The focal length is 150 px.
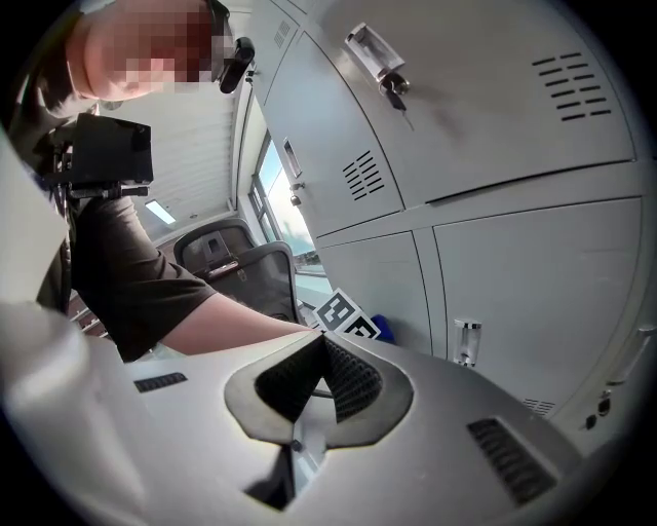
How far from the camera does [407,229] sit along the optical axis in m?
0.208

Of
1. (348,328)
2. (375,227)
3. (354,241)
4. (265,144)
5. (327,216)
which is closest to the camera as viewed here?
(348,328)

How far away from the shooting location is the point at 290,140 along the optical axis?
1.069 ft

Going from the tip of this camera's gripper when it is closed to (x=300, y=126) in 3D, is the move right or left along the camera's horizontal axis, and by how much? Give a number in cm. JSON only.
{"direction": "left", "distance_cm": 5.2}

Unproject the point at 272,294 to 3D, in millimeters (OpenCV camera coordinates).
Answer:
(-219, 137, 597)

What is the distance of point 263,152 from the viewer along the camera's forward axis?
7.190 ft

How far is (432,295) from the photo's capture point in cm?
21.2

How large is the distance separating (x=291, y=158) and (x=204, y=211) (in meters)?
4.335

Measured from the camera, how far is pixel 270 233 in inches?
133.33

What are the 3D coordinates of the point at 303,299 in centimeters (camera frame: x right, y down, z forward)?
(-39.0, 64.4, 248.7)

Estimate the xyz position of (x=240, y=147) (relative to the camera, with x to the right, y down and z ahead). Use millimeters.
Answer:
(-1375, -1800, 1963)

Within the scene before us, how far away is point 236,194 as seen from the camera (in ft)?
10.990

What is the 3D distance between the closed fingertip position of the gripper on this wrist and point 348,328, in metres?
0.130

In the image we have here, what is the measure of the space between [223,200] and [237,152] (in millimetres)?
1896

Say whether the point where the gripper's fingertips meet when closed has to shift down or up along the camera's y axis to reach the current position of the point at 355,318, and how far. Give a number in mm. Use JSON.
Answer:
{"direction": "down", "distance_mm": 35}

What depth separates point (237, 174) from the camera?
2.657 m

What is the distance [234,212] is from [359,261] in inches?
173.31

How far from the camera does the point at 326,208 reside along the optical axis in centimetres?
33.4

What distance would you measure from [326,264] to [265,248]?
0.242 metres

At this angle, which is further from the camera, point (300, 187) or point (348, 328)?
point (300, 187)

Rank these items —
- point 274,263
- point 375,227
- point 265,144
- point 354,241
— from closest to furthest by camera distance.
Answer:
point 375,227 → point 354,241 → point 274,263 → point 265,144

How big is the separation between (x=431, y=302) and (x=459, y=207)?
0.497 ft

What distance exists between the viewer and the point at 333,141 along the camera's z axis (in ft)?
0.778

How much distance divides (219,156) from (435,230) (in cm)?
326.7

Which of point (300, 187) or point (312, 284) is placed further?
point (312, 284)

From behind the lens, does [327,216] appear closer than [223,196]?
Yes

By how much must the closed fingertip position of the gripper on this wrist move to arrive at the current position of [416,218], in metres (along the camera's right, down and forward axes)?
(0.128, -0.110, 0.084)
